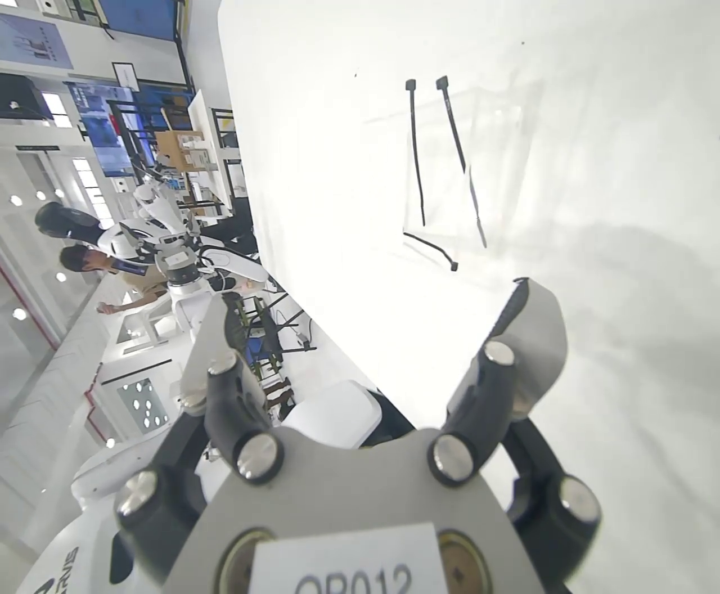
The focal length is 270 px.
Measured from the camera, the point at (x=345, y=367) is 2.30 metres away.
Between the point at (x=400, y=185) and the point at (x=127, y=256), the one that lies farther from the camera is the point at (x=127, y=256).
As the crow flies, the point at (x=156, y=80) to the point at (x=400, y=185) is 5.77 metres.
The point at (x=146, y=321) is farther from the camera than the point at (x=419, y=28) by 4.50 metres.
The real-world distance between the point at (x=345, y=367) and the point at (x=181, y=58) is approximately 5.28 metres.
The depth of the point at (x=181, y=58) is 3.89 metres.
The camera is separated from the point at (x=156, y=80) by 3.86 metres.
